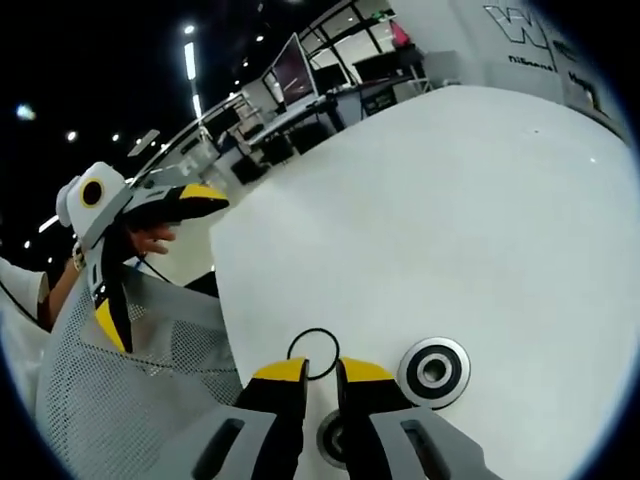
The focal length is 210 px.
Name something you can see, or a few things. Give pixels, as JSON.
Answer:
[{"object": "ring", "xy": [290, 349]}]

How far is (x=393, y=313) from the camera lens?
14.5 cm

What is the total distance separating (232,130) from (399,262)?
3815 mm

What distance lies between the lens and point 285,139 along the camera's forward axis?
300.4 centimetres

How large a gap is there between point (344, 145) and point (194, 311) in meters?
0.435

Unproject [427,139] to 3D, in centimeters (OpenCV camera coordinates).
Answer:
(18.6, -20.3, 30.1)

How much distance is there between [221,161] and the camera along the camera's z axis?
9.925 feet

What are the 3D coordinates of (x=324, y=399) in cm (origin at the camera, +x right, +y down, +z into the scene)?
(0.1, 10.1, 12.2)

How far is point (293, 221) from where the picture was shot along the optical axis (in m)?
0.295

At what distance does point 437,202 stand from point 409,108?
1.630 feet

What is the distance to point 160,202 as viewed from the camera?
0.150 meters

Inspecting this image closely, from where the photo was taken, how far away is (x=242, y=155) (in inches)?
120.82

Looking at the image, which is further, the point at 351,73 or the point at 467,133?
the point at 351,73

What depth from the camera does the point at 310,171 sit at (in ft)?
1.329

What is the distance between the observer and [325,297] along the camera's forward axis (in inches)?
7.22

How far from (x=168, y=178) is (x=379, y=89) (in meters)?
5.125

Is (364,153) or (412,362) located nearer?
(412,362)

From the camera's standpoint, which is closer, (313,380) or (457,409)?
(457,409)
